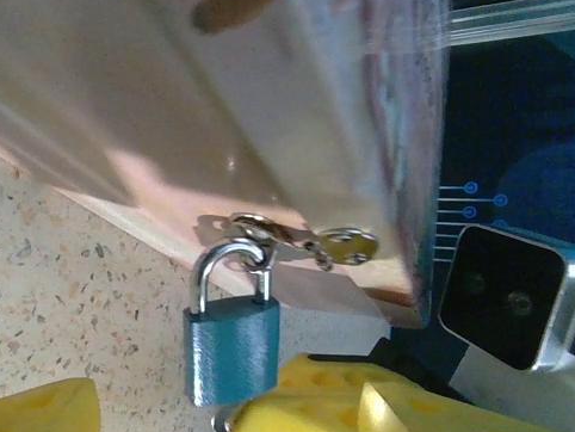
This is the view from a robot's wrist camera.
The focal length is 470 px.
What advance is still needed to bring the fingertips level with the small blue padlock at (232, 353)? About 0.7 in, forward only.
